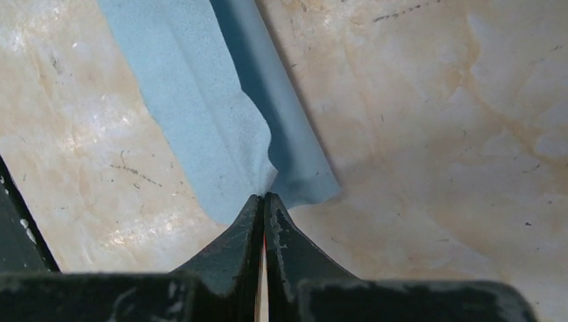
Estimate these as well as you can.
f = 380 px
depth of the surface at x=437, y=80
Round it.
Answer: ~5 inches
If you measured from the camera, how much farther would the surface at x=272, y=95 be than the surface at x=264, y=217? Round it.
Answer: ~1 inch
Could you check which is nearer to the camera, the surface at x=116, y=150 or the surface at x=289, y=139?
Answer: the surface at x=289, y=139
How far is it from the surface at x=272, y=95 over to the surface at x=264, y=217? Round it.
Answer: ~2 inches
How far away does the surface at x=297, y=212 sit from the point where this was shot? Round it.
Answer: ~7 inches
In this picture, how far from the camera is the surface at x=25, y=39? Round it.
Answer: ~7 inches
